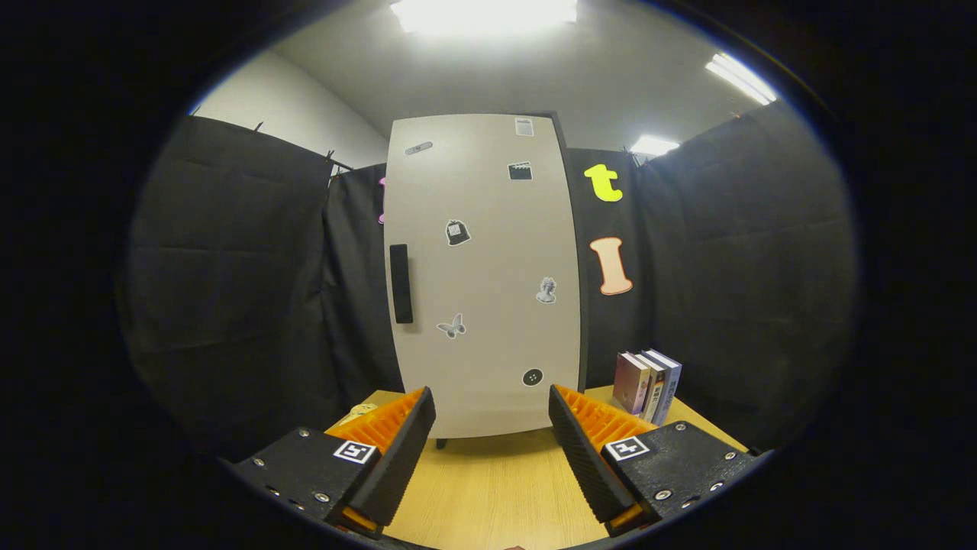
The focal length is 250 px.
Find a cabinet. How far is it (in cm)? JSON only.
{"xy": [482, 275], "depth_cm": 43.8}
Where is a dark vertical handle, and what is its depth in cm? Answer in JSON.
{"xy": [401, 283], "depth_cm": 40.3}
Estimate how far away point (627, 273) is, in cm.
111.0
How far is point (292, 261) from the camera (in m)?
0.893
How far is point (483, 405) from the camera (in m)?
0.430
